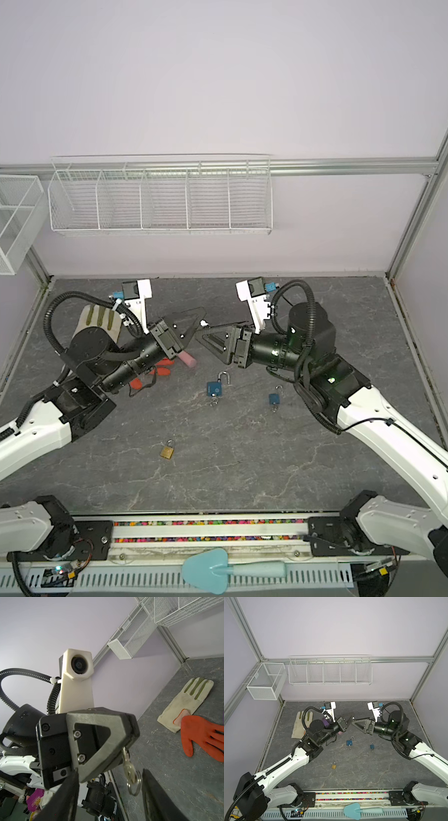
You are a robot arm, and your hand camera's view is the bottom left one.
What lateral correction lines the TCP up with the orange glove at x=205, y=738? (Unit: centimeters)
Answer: right by 29.6 cm
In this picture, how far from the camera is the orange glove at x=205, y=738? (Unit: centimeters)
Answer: approximately 38.3 cm
